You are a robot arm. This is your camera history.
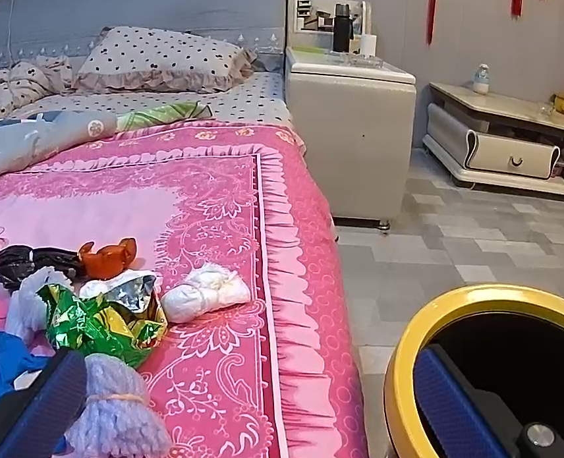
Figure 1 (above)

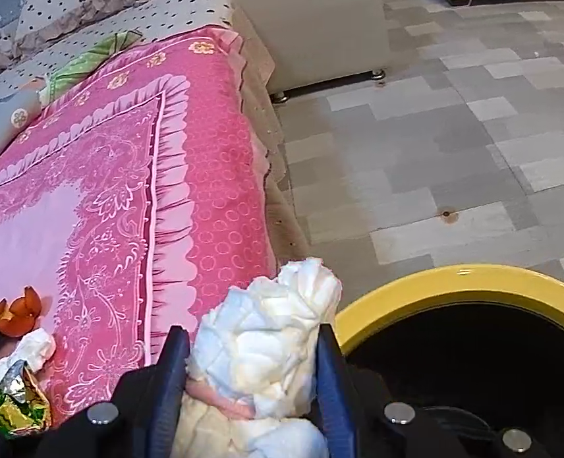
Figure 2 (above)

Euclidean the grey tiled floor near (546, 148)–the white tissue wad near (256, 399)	1.19 m
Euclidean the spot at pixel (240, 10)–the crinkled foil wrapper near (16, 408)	1.11 m
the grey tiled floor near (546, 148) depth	0.97 m
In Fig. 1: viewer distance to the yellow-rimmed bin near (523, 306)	0.36 m
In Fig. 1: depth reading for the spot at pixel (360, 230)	1.56 m
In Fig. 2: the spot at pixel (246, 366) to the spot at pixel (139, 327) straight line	0.26 m
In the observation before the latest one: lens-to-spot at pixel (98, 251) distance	0.42 m
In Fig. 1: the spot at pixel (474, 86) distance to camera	2.23 m
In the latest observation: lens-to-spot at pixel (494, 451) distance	0.06 m
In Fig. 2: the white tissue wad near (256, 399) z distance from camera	0.10 m
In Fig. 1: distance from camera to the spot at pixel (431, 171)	2.19 m
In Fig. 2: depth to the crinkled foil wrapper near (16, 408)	0.27 m
